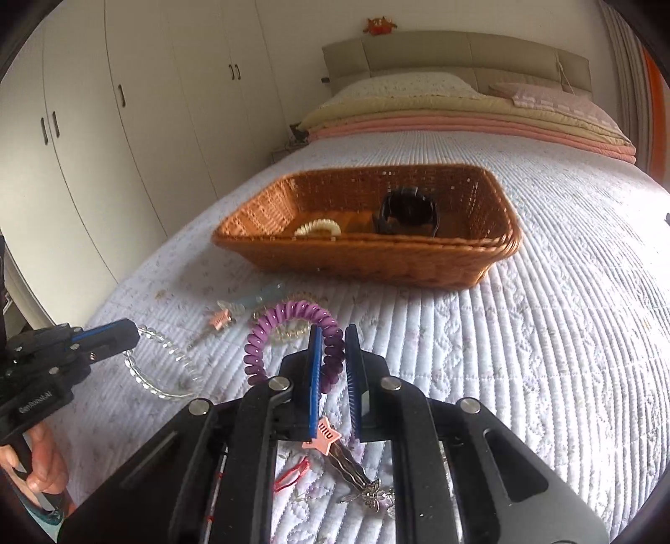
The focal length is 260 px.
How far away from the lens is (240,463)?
0.156ft

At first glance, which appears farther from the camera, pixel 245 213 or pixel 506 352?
pixel 245 213

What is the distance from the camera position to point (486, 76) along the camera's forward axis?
985mm

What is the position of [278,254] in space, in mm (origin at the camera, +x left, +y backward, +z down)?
(50, -229, -16)

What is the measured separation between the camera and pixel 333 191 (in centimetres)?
34.4

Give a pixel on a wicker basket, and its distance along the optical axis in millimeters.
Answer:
[473, 268], 167 millimeters

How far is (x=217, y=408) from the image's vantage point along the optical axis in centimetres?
7.1

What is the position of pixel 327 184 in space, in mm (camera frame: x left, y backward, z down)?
(9, -344, -121)

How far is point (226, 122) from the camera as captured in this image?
1290mm

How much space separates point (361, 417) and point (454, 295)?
16.2 centimetres

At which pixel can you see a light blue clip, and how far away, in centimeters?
(260,297), 24.2 centimeters

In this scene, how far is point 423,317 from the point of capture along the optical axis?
0.621ft

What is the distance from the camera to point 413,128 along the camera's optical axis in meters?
0.918

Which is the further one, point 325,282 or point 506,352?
point 325,282

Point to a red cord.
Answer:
(293, 477)

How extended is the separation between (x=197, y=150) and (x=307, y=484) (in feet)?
4.864

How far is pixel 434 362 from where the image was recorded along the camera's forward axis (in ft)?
0.514

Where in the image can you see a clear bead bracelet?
[161, 364]

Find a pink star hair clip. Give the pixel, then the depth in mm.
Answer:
(220, 320), 219 mm

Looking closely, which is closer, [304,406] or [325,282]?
[304,406]

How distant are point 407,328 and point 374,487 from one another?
0.116 metres

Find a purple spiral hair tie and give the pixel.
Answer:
(289, 335)

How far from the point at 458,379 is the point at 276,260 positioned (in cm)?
18.8
